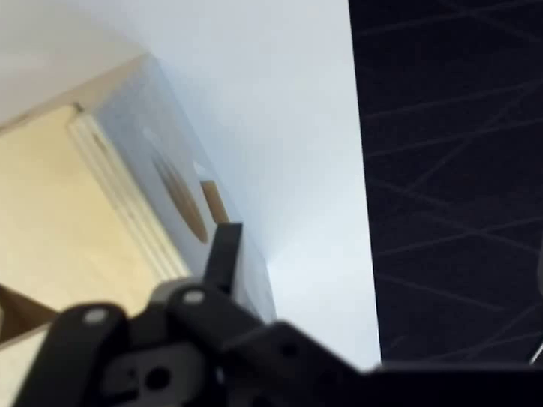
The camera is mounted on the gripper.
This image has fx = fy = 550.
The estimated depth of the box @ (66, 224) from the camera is 16.0 centimetres.
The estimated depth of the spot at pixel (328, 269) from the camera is 33.3 centimetres.
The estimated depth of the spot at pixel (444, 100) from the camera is 108.4 centimetres.
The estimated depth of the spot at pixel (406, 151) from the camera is 111.7 centimetres.
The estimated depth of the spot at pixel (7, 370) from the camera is 18.2 centimetres.
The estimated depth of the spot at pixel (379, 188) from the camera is 114.5 centimetres.
